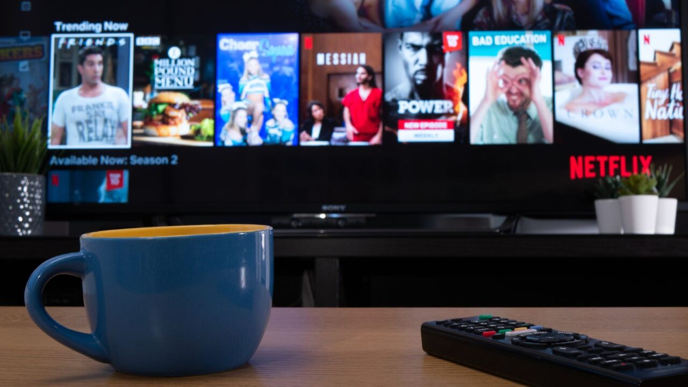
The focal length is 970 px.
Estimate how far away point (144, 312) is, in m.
0.53
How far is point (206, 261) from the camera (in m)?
0.53
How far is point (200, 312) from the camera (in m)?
0.53
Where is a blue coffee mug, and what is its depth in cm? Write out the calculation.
Position in the image: (166, 296)
Opposite edges: (26, 307), (272, 291)
Size in pixels = √((272 − 26)² + (307 − 291)²) = 247 px
Real size ≈ 13.5 cm
Distance from the camera = focal length × real size / size in pixels = 970 × 13.5 / 247 = 53.0 cm
